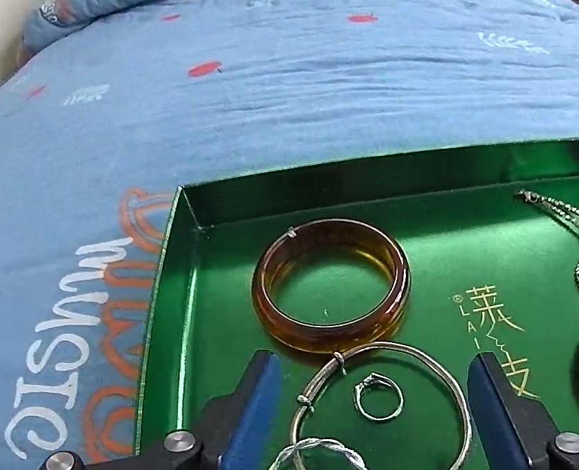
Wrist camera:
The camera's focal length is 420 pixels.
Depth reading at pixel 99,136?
398 millimetres from the camera.
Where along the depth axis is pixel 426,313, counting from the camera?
184 millimetres, roughly.
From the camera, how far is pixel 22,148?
It's 442 millimetres away.
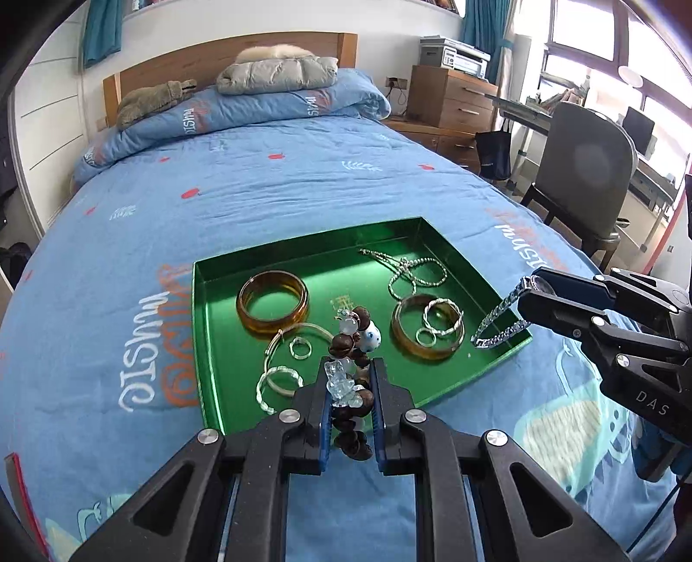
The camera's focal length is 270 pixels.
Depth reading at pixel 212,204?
411 millimetres from the camera.
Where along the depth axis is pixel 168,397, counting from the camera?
184 millimetres, roughly.
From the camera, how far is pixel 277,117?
It's 926 millimetres away.
